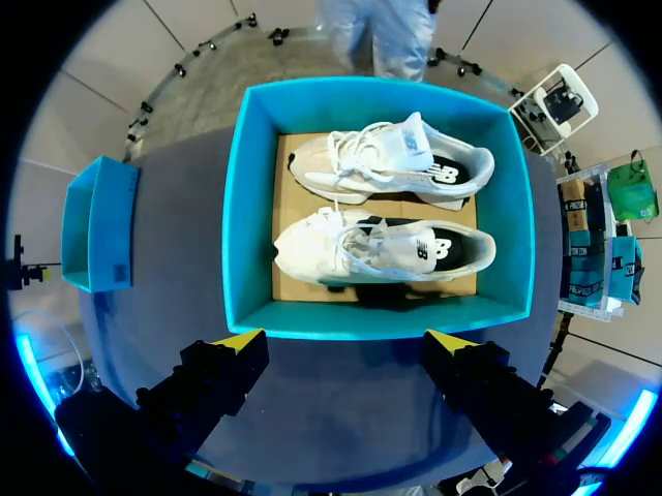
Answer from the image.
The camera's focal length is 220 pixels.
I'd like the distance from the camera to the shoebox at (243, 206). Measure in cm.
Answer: Looks like 23.1cm.
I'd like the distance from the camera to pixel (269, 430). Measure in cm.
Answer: Looks like 34.4cm.
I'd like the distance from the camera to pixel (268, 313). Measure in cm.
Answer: Looks like 26.1cm.
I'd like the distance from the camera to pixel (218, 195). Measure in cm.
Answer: Looks like 33.9cm.
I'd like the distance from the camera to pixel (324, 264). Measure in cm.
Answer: Looks like 26.5cm.
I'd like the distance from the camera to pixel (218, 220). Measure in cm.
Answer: Looks like 34.0cm.
